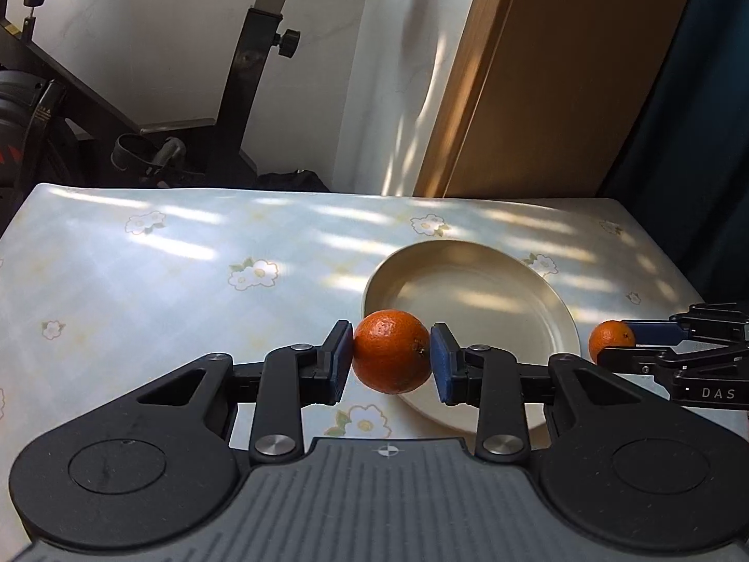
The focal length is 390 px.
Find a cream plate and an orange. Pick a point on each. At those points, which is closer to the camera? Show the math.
Cream plate: pixel (489, 298), depth ≈ 36.1 cm
Orange: pixel (391, 345), depth ≈ 14.5 cm
Depths: 14.5 < 36.1
Closer to the camera: orange
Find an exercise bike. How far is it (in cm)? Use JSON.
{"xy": [86, 162], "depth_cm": 61.7}
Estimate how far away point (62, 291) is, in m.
0.254
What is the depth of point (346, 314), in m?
0.319
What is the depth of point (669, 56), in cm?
43.7
